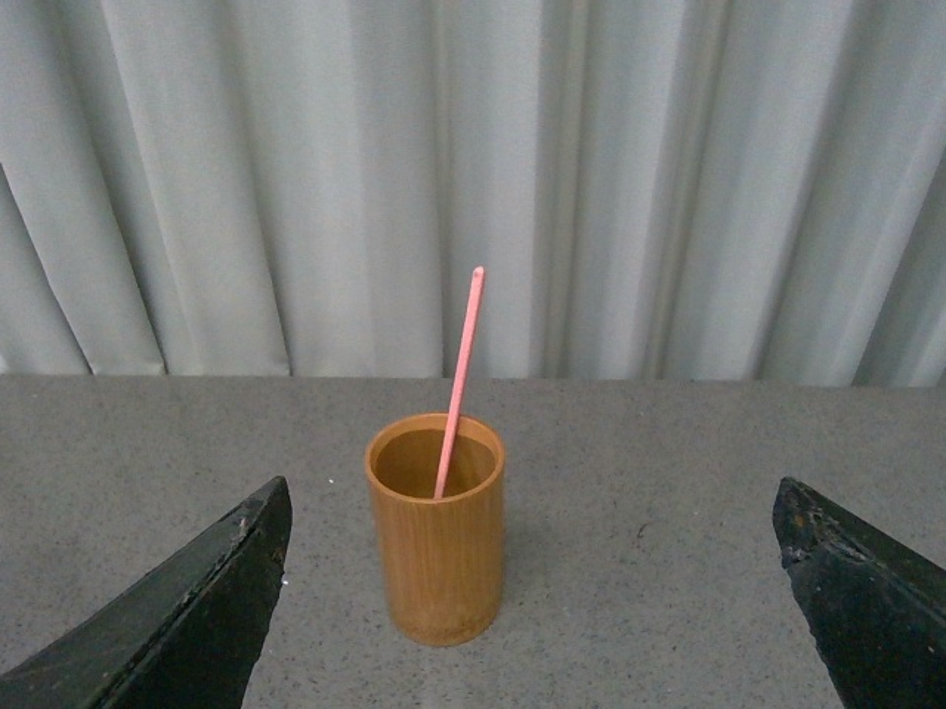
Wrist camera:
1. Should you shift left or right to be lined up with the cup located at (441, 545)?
left
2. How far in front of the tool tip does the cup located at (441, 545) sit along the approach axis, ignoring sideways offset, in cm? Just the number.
15.8
